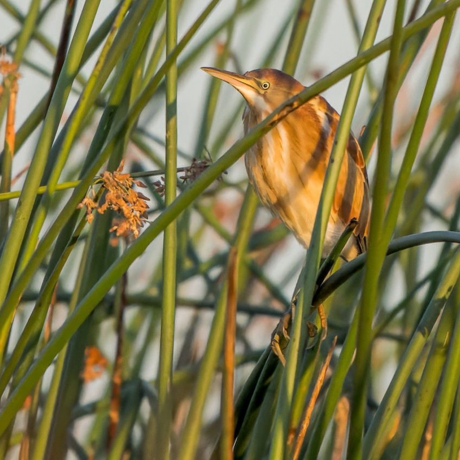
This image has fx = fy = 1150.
The range offset of the surface at (296,187) beyond the surface at (119,197) is 12.4 inches.
Relative to the camera, the bird near (300,160) sits at a depth of 35.2 inches.
Relative to the camera, the surface at (409,262) sits at a depth of 35.4 inches.
The Euclidean distance from the bird near (300,160) to the surface at (409,262) measures 4.6 inches.
The surface at (165,367) lies at roughly 23.2 inches from the camera.
